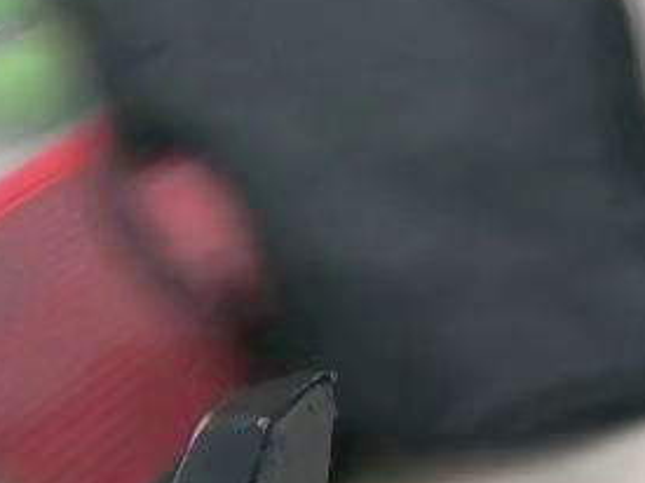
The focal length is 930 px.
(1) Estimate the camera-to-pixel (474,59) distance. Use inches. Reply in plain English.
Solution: 10.8in, roughly.
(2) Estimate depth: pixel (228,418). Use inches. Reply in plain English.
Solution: 3.2in or so.
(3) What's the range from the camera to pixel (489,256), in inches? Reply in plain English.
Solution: Approximately 8.7in.
